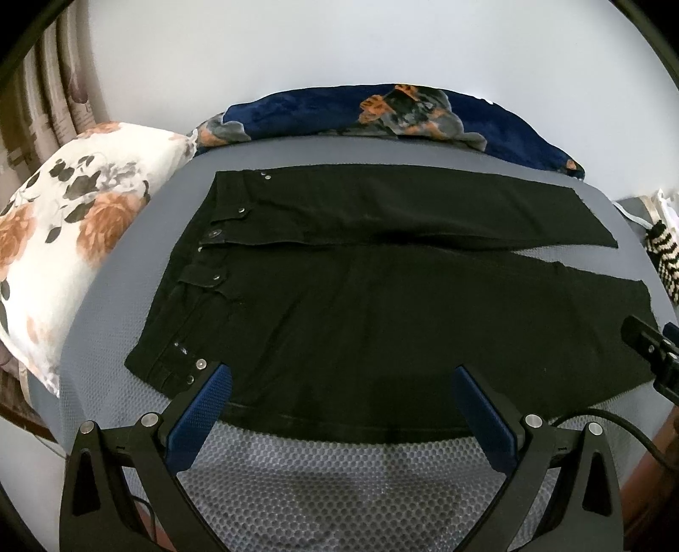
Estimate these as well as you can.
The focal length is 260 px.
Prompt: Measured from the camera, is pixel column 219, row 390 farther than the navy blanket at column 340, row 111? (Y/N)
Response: N

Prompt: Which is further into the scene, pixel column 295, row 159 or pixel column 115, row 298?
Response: pixel column 295, row 159

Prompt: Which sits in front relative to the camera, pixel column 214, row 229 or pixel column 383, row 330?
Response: pixel column 383, row 330

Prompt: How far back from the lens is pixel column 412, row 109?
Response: 43.4 centimetres

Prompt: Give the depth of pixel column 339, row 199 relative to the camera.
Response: 32.9 centimetres

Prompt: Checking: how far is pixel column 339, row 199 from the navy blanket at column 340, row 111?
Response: 27.0 centimetres

